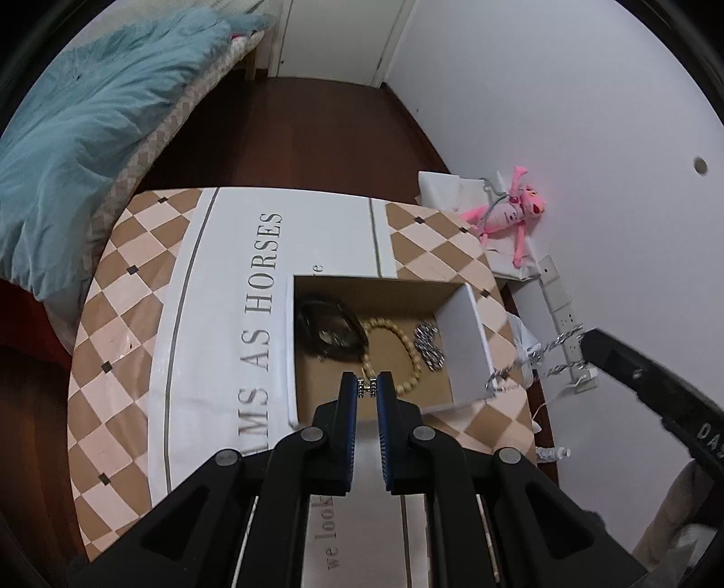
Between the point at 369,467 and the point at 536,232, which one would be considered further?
the point at 536,232

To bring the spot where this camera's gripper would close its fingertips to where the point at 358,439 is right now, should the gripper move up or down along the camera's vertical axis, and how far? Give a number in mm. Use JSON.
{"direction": "down", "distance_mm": 92}

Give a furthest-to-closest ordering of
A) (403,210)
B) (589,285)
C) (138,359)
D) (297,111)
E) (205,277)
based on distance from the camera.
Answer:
(297,111) → (589,285) → (403,210) → (205,277) → (138,359)

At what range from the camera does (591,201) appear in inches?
22.14

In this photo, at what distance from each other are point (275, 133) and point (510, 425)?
4.883ft

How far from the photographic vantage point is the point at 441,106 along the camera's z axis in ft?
3.89

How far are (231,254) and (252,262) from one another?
0.03 metres

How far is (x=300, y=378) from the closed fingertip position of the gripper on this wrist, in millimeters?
144

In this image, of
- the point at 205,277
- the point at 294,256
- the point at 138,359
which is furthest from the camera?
the point at 294,256

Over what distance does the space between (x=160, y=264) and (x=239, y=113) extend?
1.49 m

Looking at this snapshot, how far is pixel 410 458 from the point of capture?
0.07 metres

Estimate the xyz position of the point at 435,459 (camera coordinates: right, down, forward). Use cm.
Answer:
(2.0, 4.3, 6.8)

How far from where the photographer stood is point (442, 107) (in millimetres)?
1185

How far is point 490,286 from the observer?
0.39 m

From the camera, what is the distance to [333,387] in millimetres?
262

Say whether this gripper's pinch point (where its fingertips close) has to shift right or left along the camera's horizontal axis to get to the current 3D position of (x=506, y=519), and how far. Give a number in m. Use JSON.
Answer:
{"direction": "right", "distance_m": 0.034}

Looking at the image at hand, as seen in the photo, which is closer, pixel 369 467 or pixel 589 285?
pixel 369 467

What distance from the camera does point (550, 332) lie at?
2.495 ft

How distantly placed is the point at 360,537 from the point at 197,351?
0.24 metres

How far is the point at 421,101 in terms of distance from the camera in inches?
53.93

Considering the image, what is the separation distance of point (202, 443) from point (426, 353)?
253 mm

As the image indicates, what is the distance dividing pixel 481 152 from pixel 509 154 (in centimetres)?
17.5

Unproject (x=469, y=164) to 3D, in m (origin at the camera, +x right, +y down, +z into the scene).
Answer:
(0.476, -0.650, 1.073)

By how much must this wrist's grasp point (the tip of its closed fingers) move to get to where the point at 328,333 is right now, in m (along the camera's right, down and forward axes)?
(-0.037, -0.008, 0.154)

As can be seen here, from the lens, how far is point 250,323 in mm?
267

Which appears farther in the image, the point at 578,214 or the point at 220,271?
the point at 578,214

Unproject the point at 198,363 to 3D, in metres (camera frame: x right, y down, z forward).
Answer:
(-0.163, 0.055, 0.232)
